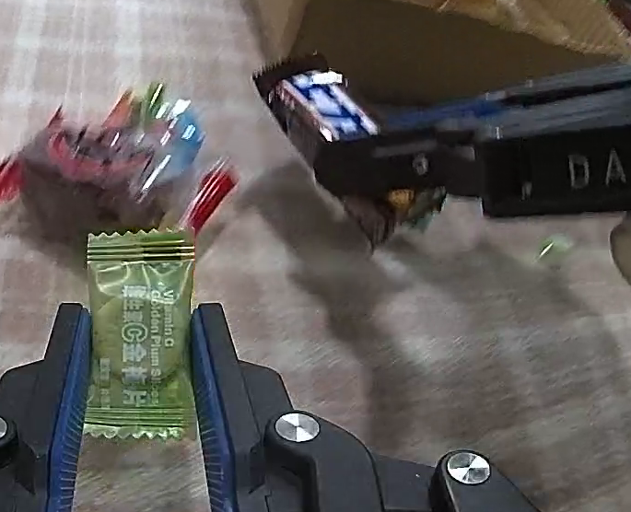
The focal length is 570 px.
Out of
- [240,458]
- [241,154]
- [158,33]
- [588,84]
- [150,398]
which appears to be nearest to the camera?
[240,458]

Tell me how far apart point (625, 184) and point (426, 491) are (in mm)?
65

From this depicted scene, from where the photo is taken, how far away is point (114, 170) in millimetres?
157

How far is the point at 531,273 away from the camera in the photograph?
0.814 feet

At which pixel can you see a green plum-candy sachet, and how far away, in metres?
[138,300], 0.117 metres

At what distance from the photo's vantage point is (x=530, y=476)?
18.6 cm

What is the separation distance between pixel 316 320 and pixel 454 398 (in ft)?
0.19

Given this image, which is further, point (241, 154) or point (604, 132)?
point (241, 154)

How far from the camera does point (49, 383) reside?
8.4cm

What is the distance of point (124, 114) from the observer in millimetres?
195

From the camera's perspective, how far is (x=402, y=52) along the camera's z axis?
0.25 meters

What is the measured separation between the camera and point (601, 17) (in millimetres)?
345

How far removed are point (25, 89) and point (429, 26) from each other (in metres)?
0.18

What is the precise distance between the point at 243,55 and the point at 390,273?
0.13m

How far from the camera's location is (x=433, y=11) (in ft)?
0.76

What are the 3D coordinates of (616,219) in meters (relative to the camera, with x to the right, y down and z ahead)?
(0.184, -0.014, 0.305)

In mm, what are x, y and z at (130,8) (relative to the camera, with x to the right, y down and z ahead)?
(-90, -126, 257)

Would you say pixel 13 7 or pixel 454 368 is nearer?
pixel 454 368
